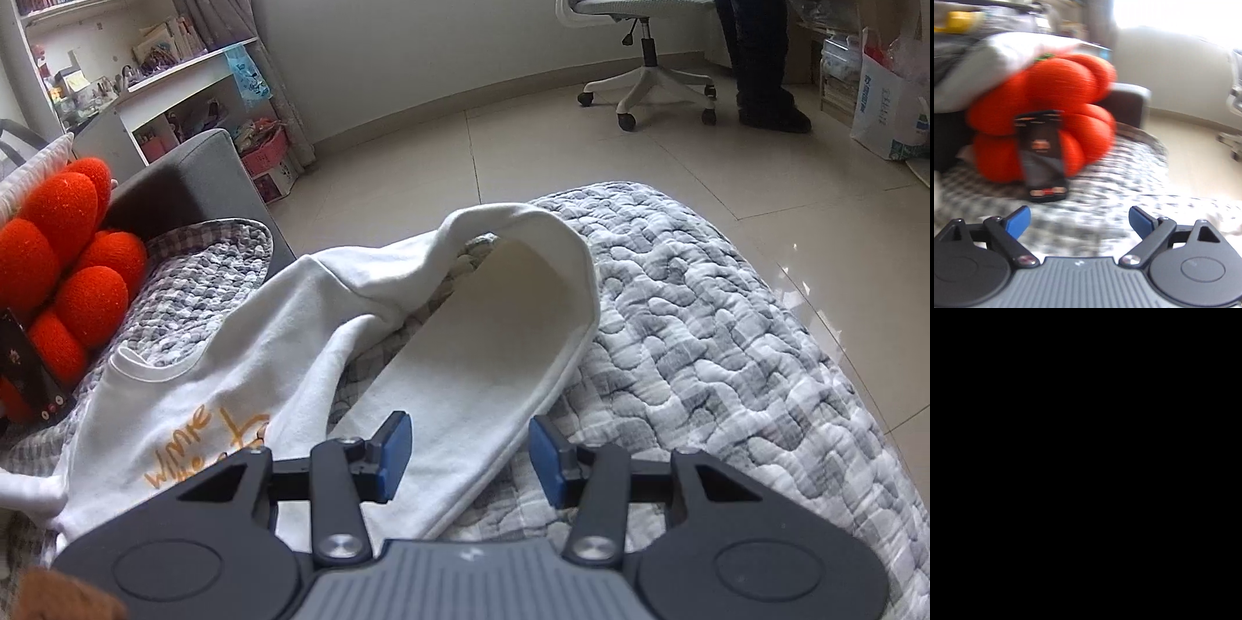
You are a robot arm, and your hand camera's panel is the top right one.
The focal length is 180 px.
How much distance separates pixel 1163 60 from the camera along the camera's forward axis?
5.257 ft

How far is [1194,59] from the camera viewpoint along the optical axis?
1.469 meters

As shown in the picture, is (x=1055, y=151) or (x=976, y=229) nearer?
(x=976, y=229)

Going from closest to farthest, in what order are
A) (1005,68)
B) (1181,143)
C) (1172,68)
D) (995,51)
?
(995,51)
(1005,68)
(1181,143)
(1172,68)

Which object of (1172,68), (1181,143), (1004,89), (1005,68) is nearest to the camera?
(1005,68)

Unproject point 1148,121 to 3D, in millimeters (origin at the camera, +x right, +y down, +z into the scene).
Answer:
(646, -356, 1793)

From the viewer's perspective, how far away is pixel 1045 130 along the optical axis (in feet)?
0.899

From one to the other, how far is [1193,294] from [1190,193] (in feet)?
3.331

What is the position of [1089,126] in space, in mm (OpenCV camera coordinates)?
(4, -59, 374)

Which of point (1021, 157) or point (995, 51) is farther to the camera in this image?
point (1021, 157)

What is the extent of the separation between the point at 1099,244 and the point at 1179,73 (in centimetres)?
197.9

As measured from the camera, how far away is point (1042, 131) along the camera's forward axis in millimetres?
273

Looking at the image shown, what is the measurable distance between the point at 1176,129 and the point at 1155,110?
1.248ft

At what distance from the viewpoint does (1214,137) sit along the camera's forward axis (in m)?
1.517

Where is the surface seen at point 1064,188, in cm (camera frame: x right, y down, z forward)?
(-4.3, 6.1, 31.1)

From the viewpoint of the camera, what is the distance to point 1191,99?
169.8 cm

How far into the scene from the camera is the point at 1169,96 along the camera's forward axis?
1.773m

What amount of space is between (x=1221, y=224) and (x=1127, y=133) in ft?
1.274

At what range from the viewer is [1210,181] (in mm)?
951

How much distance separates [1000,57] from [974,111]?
0.522 feet

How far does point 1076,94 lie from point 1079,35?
1606 millimetres

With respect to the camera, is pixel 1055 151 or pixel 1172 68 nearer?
pixel 1055 151

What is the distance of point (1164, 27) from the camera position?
1414 millimetres
